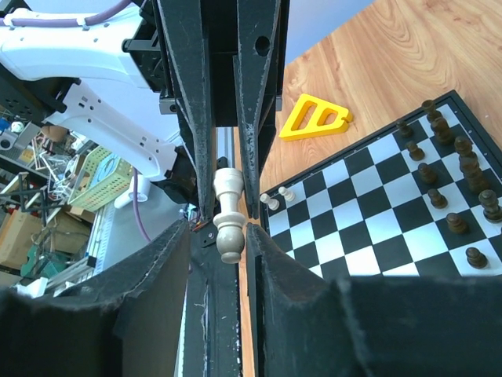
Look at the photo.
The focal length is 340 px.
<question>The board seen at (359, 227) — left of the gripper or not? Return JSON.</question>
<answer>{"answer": false}</answer>
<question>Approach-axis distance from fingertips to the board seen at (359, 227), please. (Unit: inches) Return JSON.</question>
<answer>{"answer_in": 5.9}</answer>
